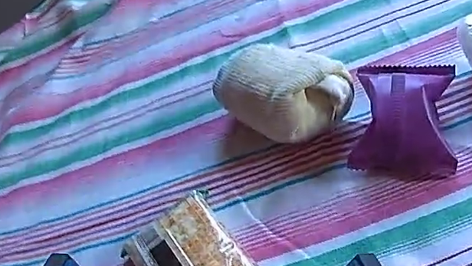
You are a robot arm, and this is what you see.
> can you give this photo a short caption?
small items on a colourful cloth
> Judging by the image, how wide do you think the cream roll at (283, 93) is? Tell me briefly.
Around 0.054 metres, I'd say.
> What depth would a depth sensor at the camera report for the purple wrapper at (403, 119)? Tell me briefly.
0.220 metres, roughly.
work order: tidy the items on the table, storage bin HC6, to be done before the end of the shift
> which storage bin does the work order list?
the work order lists storage bin HC6.
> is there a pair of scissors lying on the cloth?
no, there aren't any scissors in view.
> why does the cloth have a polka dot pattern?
it doesn't have polka dots, the cloth is striped.
